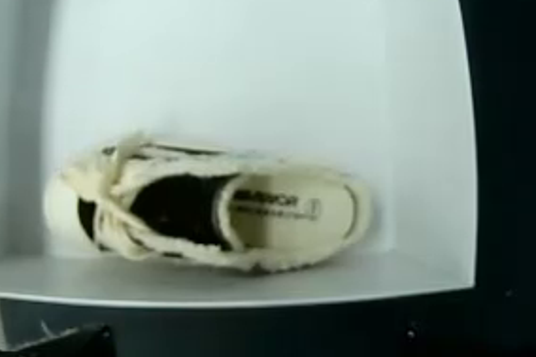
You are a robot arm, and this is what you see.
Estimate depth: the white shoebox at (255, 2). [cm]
34.1 centimeters

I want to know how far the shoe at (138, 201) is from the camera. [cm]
28.2 centimeters

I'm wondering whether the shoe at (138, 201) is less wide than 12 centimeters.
yes

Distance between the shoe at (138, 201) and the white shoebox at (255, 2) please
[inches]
8.2 inches

